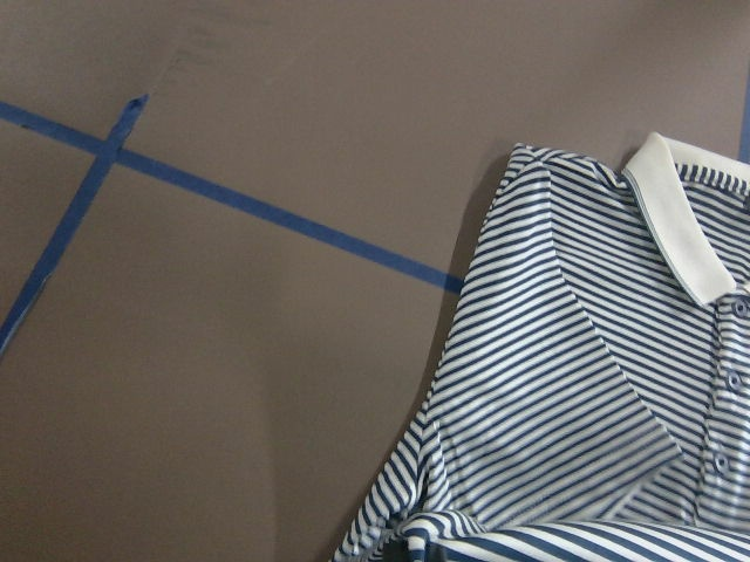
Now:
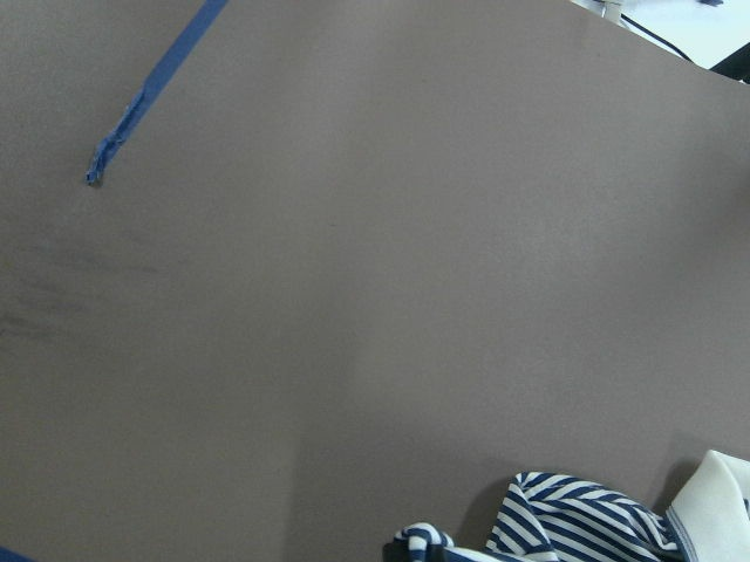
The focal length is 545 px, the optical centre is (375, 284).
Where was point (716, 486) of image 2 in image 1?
[655, 149]
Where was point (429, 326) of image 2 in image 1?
[453, 60]
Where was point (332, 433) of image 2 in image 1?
[393, 124]
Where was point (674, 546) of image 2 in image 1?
[624, 185]
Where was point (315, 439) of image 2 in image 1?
[383, 127]
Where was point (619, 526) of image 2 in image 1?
[587, 173]
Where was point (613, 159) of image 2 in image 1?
out of view
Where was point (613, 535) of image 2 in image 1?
[583, 181]
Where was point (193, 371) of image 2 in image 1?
[300, 86]
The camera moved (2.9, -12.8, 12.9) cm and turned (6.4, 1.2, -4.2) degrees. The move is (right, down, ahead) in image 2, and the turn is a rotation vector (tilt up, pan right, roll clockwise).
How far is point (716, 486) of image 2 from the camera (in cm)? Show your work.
Match in image 1: (655, 149)
Lens distortion: small
Without the rotation = (655, 149) rotated by (-6.4, -1.2, 4.2) degrees = (642, 233)
Parallax in y = 233 − 486 = -253 px
Pixels from centre = 233 − 284 = -51 px
Depth = (focal length × move down − pixels from centre × move ahead) / parallax = (545 × (-12.8) − (-51) × 12.9) / (-253) = (-6976 − (-657.9)) / (-253) = -6318.1 / (-253) = 25.0 cm
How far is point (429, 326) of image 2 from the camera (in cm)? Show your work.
Match in image 1: (453, 60)
Lens distortion: small
Without the rotation = (453, 60) rotated by (-6.4, -1.2, 4.2) degrees = (452, 134)
Parallax in y = 134 − 326 = -192 px
Pixels from centre = 134 − 284 = -150 px
Depth = (focal length × move down − pixels from centre × move ahead) / parallax = (545 × (-12.8) − (-150) × 12.9) / (-192) = (-6976 − (-1935)) / (-192) = -5041 / (-192) = 26.3 cm
